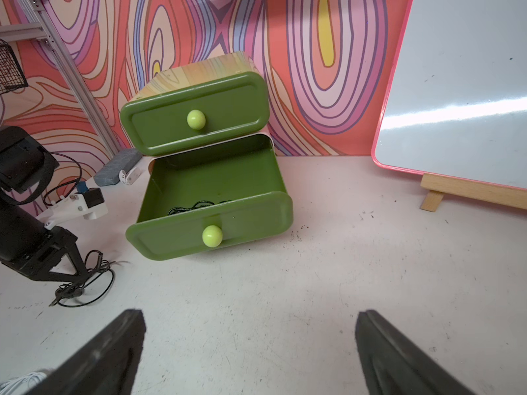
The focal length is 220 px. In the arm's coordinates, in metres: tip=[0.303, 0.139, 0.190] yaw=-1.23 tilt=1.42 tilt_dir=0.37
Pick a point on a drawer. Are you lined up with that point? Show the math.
Drawer: pixel (249, 218)
Spot straight below the gripper: below the image
Offset right in the image ≈ -0.020 m
Offset up in the image ≈ 0.159 m
Image right, in the arm's axes = (cos(yaw), sin(yaw)) = (cos(-1.23), sin(-1.23)) = (0.334, -0.942)
Image up, in the arm's axes = (-sin(yaw), cos(yaw)) = (0.942, 0.334)
Move = offset right × image right + offset up × image up = -0.020 × (0.334, -0.942) + 0.159 × (0.942, 0.334) = (0.143, 0.072) m
Goal = tip + move = (0.303, 0.139) + (0.143, 0.072) = (0.446, 0.211) m
Distance to move = √(0.143² + 0.072²) = 0.160 m
Lined up (within 0.02 m)? 0.160 ≥ 0.02, so no
